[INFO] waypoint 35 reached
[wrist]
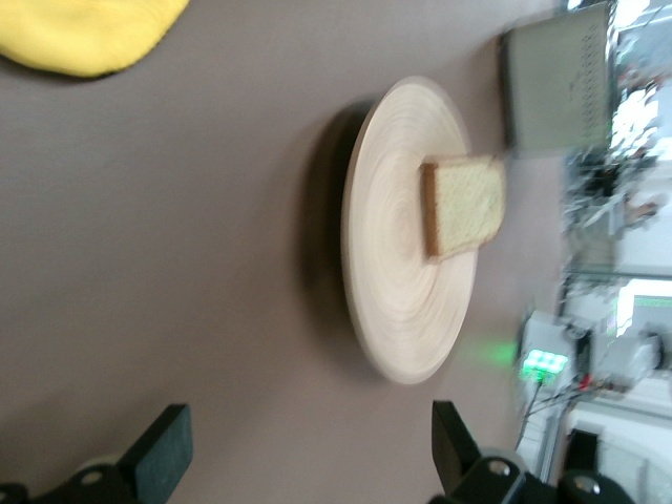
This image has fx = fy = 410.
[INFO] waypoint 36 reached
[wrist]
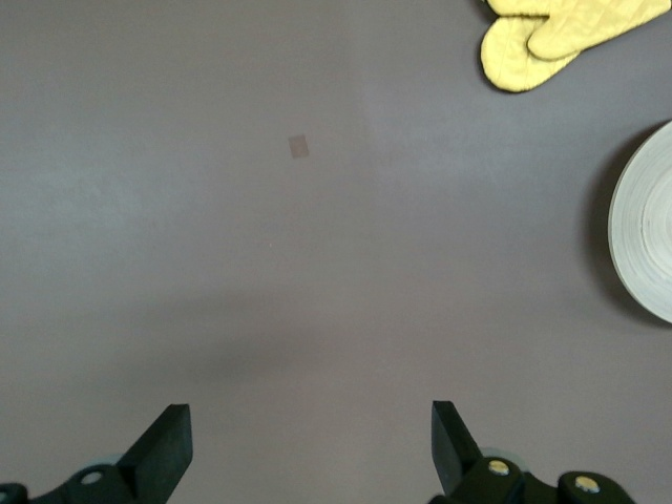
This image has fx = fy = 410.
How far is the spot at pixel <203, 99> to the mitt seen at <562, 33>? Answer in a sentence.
A straight line from the spot at pixel <203, 99> to the mitt seen at <562, 33> would be 0.478 m long.
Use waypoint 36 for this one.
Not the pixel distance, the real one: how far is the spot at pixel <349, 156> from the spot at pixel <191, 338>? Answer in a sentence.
Between the spot at pixel <349, 156> and the spot at pixel <191, 338>, the distance is 0.348 m.
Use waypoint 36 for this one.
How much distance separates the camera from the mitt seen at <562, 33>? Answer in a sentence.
The mitt seen at <562, 33> lies at roughly 0.512 m from the camera.
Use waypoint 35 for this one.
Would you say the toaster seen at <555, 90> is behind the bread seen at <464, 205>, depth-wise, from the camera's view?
yep
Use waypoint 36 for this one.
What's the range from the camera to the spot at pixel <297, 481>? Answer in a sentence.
Along the camera's viewing axis, the spot at pixel <297, 481> is 0.619 m out.
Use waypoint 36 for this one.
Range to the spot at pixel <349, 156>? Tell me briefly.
The depth of the spot at pixel <349, 156> is 0.562 m.
